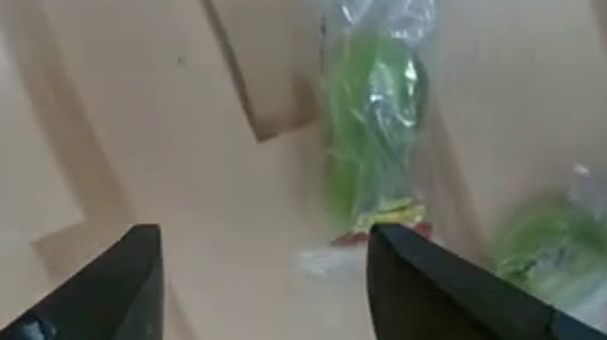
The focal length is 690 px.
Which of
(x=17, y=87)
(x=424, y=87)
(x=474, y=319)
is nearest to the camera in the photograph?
(x=474, y=319)

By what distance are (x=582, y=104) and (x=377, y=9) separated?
58 millimetres

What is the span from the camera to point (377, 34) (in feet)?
0.532

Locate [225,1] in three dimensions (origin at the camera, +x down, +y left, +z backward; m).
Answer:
(-0.038, 0.018, -0.153)

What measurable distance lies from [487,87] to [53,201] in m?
0.106

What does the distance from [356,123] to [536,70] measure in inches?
1.82

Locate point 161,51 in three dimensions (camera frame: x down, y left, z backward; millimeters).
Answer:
(-27, 32, -152)

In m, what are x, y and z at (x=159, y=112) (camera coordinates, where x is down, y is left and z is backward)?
(-0.013, 0.033, -0.154)

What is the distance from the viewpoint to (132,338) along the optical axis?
7.5 centimetres

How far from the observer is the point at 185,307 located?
0.165 meters

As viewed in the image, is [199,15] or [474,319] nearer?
[474,319]

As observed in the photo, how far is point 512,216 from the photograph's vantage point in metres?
0.180

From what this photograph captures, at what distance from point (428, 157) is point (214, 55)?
0.188ft

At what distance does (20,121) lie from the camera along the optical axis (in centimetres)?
14.8

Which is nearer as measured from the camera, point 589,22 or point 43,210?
point 43,210

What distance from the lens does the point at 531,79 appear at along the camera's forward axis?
173 millimetres

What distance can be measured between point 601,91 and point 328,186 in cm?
7.2

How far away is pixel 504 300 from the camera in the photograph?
0.084 meters

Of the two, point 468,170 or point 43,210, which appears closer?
point 43,210

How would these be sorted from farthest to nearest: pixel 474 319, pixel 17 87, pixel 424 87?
1. pixel 424 87
2. pixel 17 87
3. pixel 474 319

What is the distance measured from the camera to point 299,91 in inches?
6.33

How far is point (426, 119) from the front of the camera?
0.555 feet
